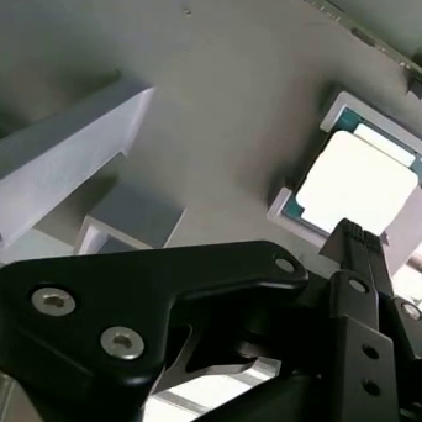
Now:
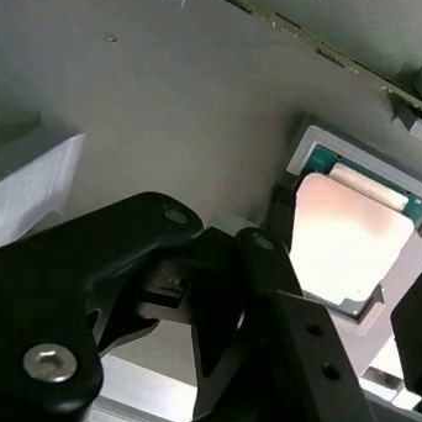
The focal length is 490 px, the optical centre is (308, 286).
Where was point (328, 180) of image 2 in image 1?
[352, 138]
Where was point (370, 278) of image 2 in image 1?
[380, 222]
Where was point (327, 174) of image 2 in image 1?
[352, 132]
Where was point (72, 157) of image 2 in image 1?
[143, 107]
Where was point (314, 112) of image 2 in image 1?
[343, 81]
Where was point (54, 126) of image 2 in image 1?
[131, 79]
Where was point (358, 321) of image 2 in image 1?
hidden
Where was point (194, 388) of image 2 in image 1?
hidden
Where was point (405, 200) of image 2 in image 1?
[412, 158]
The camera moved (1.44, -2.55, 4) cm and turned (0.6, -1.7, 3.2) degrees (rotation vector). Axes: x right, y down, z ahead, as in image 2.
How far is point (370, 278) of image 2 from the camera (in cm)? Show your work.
In image 1: (380, 222)
Lens distortion: small
With the camera's turn undone = (380, 222) rotated by (-0.6, 1.7, -3.2) degrees = (391, 223)
Shift in y = 223 − 278 = -55 px
Pixels from centre = 223 − 286 = -63 px
Depth = (focal length × move down − pixels from centre × move ahead) / shift = (490 × (-2.55) − (-63) × 4) / (-55) = (-1249.5 − (-252)) / (-55) = -997.5 / (-55) = 18.1 cm
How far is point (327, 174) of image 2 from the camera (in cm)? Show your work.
In image 1: (352, 132)
Lens distortion: small
With the camera's turn undone = (352, 132) rotated by (-0.6, 1.7, -3.2) degrees = (358, 135)
Shift in y = 135 − 174 = -39 px
Pixels from centre = 135 − 286 = -151 px
Depth = (focal length × move down − pixels from centre × move ahead) / shift = (490 × (-2.55) − (-151) × 4) / (-39) = (-1249.5 − (-604)) / (-39) = -645.5 / (-39) = 16.6 cm
